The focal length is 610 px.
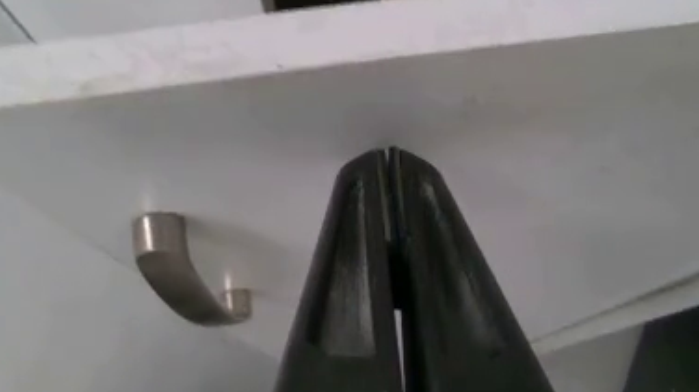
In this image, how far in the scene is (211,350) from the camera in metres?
0.861

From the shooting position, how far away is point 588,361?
881mm

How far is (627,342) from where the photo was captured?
883mm

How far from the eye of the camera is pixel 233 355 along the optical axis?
2.819 feet

